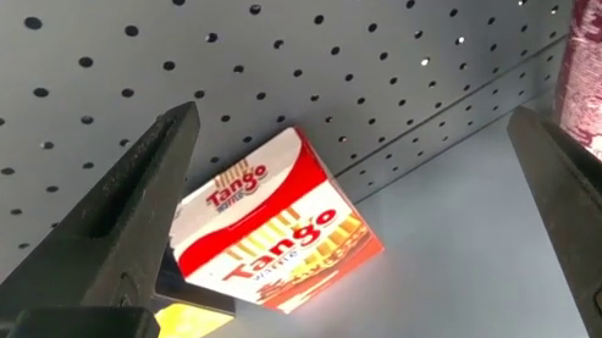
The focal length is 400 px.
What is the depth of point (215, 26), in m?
0.191
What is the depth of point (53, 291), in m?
0.066
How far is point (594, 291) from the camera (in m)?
0.086
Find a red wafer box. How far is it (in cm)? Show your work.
Pixel: (274, 227)
Edges: (194, 284), (337, 187)
Size in the image = sqrt((337 - 194)^2 + (284 - 187)^2) = 173 px
Actual size: about 10.0 cm
Depth = focal length * actual size / size in the image = 400 * 10.0 / 173 = 23.1 cm
